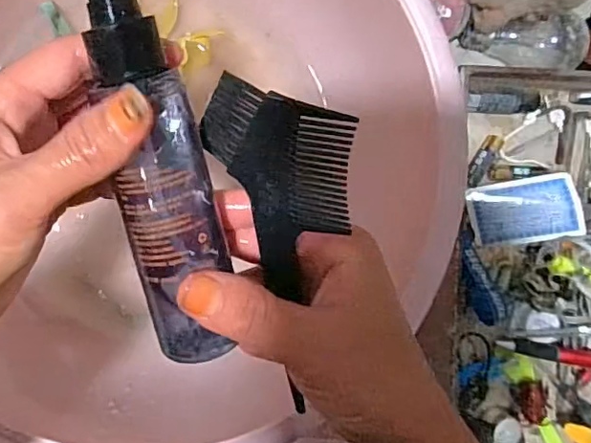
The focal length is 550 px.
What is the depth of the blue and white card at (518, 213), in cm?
47.2
